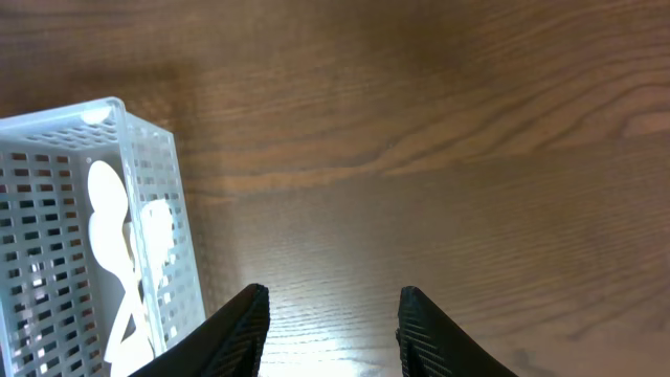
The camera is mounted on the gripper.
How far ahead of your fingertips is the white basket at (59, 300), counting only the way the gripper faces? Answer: 15 centimetres
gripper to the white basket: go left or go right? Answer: left
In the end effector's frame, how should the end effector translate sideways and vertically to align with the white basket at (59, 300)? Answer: 24 centimetres to the left; 14 centimetres down
